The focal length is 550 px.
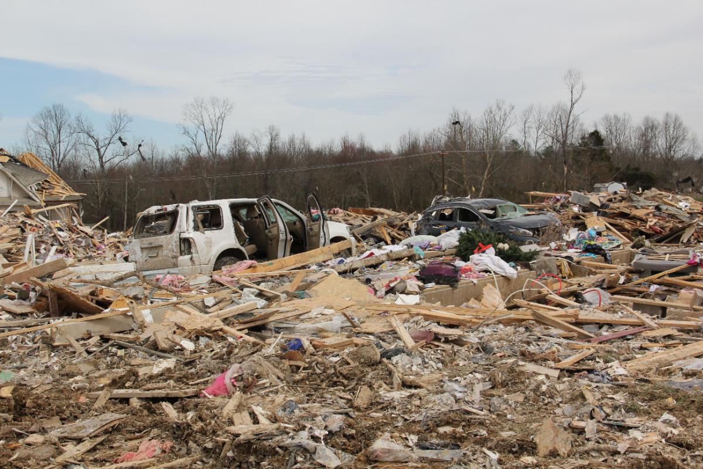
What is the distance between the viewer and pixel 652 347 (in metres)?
6.32

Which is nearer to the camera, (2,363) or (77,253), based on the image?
(2,363)

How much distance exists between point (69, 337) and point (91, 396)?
1.92 m

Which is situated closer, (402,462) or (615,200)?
(402,462)

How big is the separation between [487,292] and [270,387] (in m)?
5.58

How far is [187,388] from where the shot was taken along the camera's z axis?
16.6 ft

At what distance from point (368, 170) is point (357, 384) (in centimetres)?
4572

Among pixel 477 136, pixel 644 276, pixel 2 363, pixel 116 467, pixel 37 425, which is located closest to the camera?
pixel 116 467

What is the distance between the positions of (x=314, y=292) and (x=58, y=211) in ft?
68.7

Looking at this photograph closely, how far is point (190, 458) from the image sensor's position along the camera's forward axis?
3.81 metres

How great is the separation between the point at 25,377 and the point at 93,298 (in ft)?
7.22

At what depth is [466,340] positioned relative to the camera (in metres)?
6.43

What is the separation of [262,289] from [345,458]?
507 cm

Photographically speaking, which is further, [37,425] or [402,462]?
[37,425]

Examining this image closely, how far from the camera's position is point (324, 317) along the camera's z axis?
7.40 m

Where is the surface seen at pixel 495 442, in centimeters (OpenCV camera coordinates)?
(102, 148, 390)

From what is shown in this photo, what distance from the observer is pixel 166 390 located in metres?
4.97

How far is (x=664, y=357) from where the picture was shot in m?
5.68

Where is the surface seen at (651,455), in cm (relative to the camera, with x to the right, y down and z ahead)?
(199, 147, 365)

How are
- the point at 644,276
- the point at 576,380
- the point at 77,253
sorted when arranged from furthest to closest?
the point at 77,253, the point at 644,276, the point at 576,380

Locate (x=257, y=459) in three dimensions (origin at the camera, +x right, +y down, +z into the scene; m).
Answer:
(-0.64, 1.53, 3.75)

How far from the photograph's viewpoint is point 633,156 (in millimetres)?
59344

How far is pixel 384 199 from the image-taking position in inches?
1984
